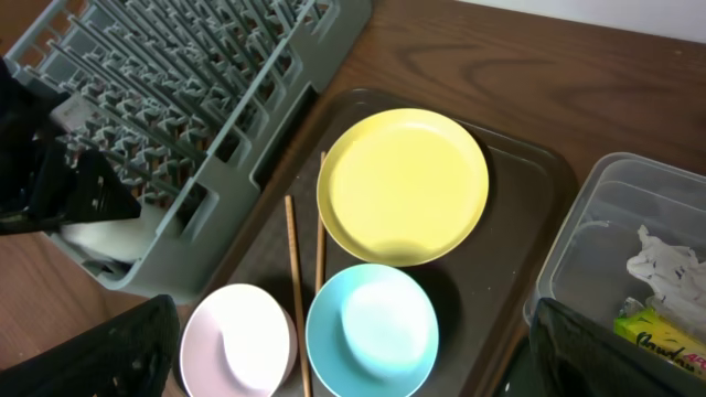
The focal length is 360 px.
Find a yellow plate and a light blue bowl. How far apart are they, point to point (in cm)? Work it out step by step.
Yellow plate: at (403, 186), depth ≈ 40.5 cm
Light blue bowl: at (371, 321), depth ≈ 35.7 cm
Difference across the image ≈ 14.1 cm
Depth difference = 40.5 - 35.7 = 4.8 cm
Distance = √(difference across the image² + depth difference²) = √(14.1² + 4.8²) = 14.9 cm
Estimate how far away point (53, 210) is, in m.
0.281
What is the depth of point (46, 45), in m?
0.590
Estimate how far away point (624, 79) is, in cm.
38.8
